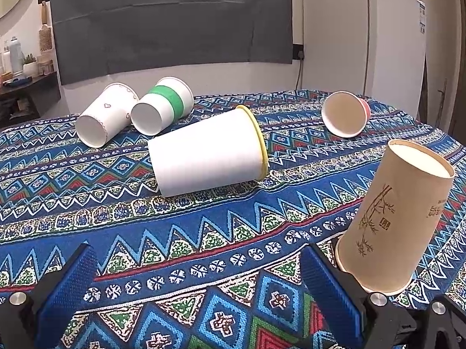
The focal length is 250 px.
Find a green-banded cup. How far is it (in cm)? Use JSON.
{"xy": [162, 106], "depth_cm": 34.3}
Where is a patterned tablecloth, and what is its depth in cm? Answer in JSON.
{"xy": [157, 235], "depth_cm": 18.9}
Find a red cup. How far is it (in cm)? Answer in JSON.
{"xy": [346, 113], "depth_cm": 33.6}
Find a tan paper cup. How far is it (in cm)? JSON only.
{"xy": [394, 218], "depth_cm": 10.9}
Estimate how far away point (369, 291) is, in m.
0.125
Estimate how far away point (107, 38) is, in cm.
94.5
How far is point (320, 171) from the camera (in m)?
0.262
